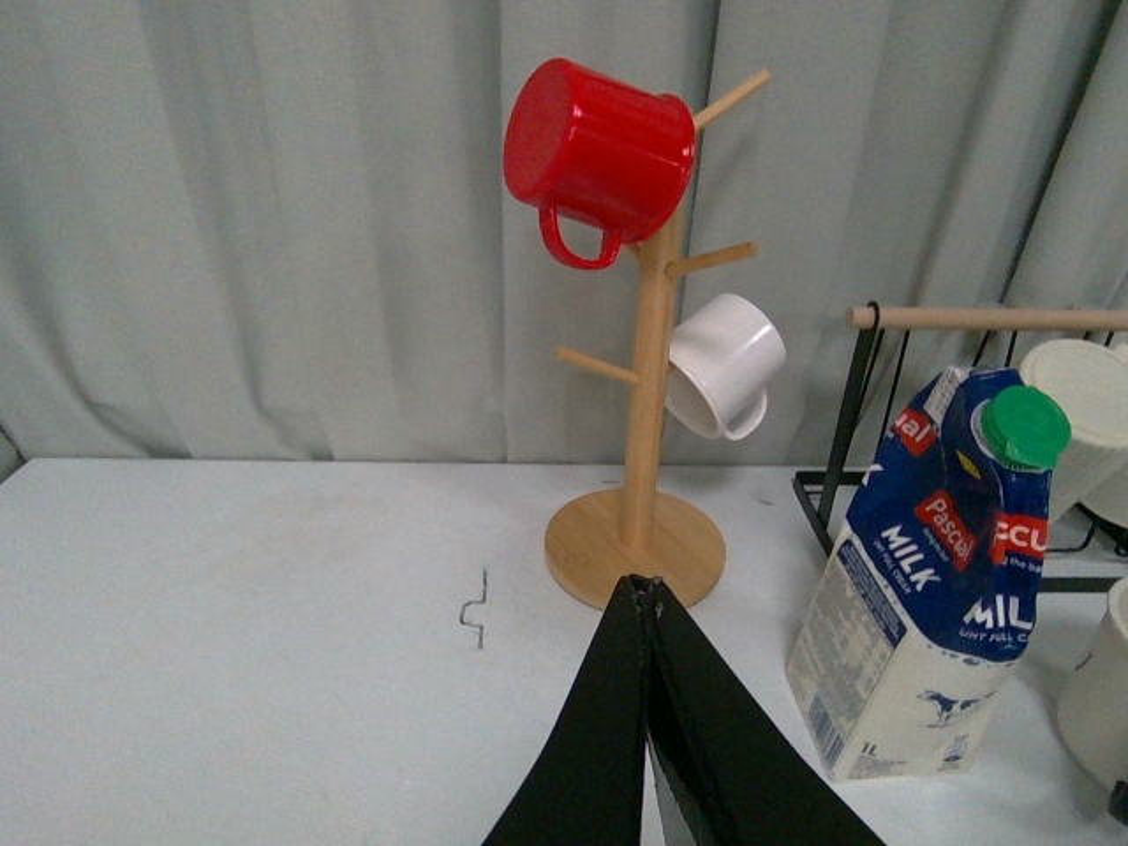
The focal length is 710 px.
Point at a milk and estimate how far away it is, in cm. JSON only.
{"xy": [929, 582], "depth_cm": 30.4}
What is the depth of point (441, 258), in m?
0.470
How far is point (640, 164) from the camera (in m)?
0.313
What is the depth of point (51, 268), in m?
0.470
